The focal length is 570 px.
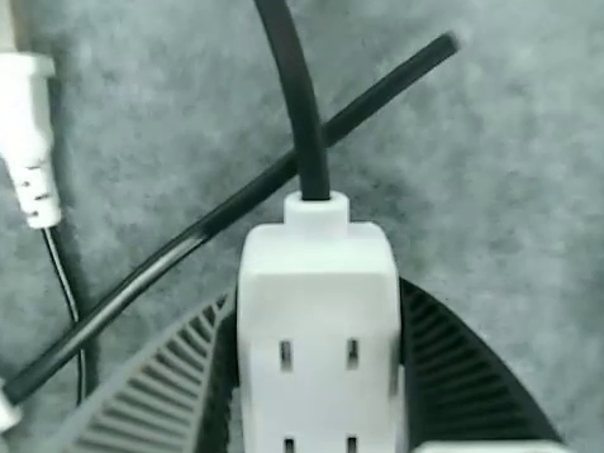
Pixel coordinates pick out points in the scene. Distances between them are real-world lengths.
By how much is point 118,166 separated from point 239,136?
0.085 ft

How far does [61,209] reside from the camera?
11.9cm

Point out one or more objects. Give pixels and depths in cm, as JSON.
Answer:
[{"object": "socket", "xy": [318, 276], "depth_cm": 9.5}, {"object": "spare plug", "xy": [19, 104], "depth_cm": 10.6}]

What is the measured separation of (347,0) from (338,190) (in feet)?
0.125

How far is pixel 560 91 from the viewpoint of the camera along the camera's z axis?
119 mm

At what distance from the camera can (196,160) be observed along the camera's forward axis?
12.1cm

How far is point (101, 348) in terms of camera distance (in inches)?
4.93

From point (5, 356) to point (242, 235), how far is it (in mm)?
56

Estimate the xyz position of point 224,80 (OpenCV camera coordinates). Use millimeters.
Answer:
(-16, -30, 118)

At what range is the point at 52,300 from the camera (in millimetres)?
123

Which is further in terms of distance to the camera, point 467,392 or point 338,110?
point 338,110

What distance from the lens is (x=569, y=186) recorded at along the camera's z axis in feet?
0.410

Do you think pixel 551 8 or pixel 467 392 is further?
pixel 551 8

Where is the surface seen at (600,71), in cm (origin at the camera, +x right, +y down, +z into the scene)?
(6.3, -3.3, 11.9)

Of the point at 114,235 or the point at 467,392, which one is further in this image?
the point at 114,235

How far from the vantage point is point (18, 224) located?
0.119 m

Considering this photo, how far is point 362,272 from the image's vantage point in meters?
0.095
